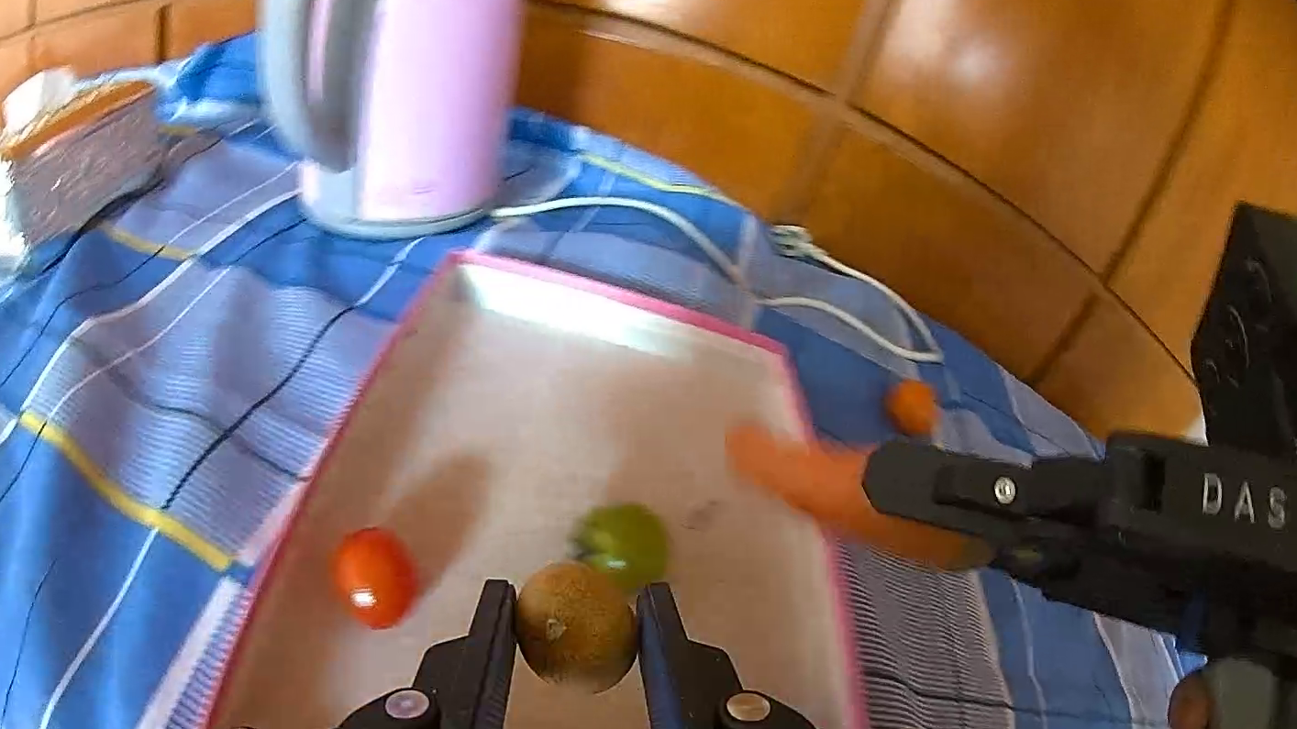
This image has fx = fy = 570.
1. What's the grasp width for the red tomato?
2.8 cm
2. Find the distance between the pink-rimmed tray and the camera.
27.3 cm
